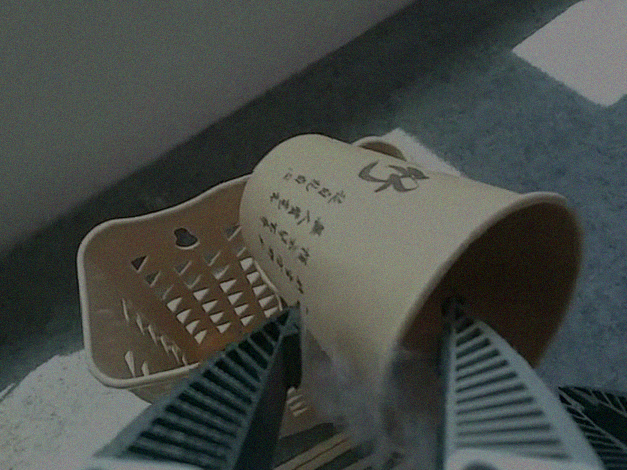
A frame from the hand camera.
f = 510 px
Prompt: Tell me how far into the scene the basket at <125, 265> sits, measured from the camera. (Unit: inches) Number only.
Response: 9.4

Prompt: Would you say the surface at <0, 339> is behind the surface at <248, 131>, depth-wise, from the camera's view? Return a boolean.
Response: False

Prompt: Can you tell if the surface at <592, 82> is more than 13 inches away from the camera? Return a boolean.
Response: True

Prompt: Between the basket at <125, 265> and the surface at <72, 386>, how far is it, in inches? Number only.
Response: 6.5

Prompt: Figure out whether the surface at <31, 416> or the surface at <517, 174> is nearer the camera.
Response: surface at <31, 416>

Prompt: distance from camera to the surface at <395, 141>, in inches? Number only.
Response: 17.2

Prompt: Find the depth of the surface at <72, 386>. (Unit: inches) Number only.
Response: 13.9

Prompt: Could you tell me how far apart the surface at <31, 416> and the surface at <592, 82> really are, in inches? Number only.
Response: 20.2

